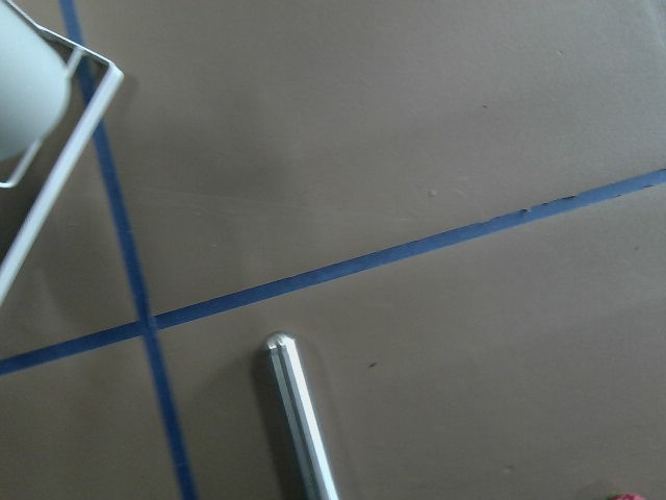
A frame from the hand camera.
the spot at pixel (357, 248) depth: 12.9 inches
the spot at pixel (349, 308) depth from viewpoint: 12.8 inches
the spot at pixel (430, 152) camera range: 13.2 inches
